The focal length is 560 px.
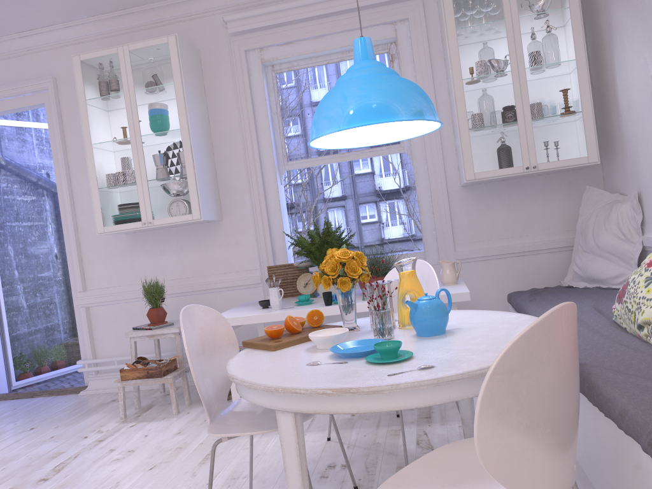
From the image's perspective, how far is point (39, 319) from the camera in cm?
525

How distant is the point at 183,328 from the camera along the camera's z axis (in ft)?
6.17

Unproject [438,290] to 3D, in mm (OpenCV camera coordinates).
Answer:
(407, 167, 2045)

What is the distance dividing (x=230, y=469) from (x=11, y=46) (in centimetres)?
390

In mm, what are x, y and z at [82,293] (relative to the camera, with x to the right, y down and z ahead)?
(-1969, 399, 4565)

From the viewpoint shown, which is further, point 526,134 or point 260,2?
point 260,2

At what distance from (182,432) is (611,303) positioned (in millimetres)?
2456

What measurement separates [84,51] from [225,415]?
3.59 meters

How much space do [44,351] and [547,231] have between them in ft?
14.8

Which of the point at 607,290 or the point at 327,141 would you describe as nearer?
the point at 327,141

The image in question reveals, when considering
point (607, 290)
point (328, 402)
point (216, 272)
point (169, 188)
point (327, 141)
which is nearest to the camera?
point (328, 402)

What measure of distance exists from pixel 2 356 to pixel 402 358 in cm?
454

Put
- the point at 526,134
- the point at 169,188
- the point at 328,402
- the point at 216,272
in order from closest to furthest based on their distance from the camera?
the point at 328,402 → the point at 526,134 → the point at 169,188 → the point at 216,272

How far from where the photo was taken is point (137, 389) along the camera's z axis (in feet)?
12.8

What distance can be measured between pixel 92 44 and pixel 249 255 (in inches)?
82.4

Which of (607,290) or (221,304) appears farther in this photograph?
(221,304)

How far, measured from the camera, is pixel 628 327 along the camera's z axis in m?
2.22

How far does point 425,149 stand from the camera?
4.08 m

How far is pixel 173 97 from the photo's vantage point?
3.94 metres

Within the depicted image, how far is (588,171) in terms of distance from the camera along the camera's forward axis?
3.86m

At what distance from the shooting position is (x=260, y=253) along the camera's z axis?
4.28m

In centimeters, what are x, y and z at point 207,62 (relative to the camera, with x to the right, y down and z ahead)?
(-90, -138, 430)

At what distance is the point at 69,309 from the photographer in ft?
18.0
